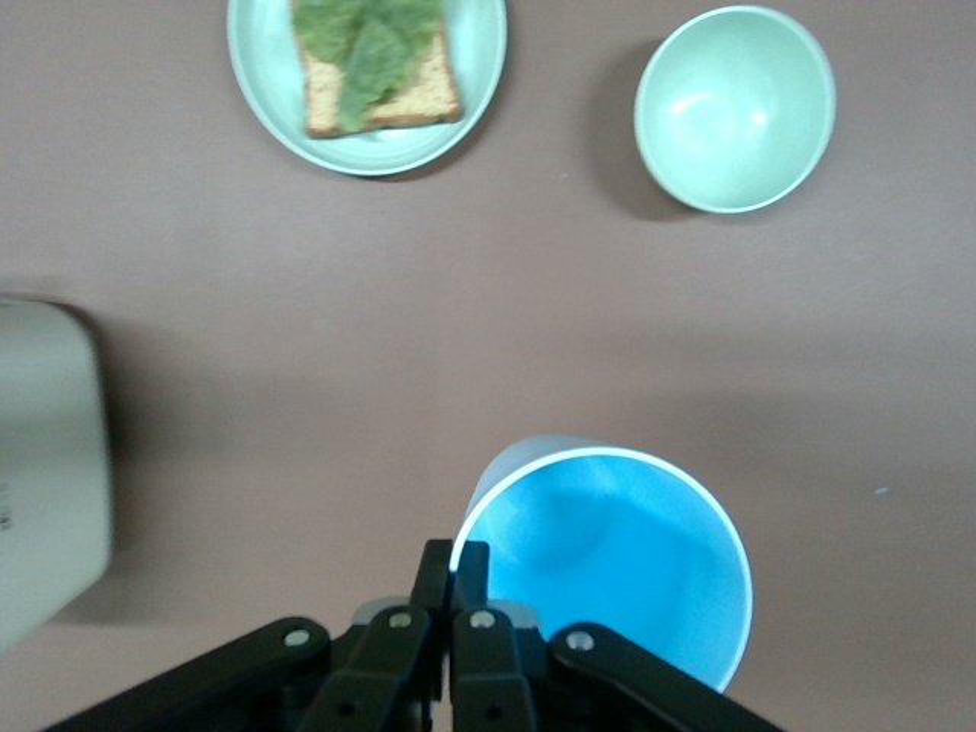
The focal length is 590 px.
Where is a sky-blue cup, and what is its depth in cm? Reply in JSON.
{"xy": [604, 534], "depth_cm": 22.1}
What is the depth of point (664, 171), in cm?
42.7
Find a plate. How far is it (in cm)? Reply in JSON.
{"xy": [266, 61], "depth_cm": 43.8}
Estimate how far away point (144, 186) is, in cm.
46.4
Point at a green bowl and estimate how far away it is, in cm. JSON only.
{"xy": [737, 98], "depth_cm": 44.1}
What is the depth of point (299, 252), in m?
0.47
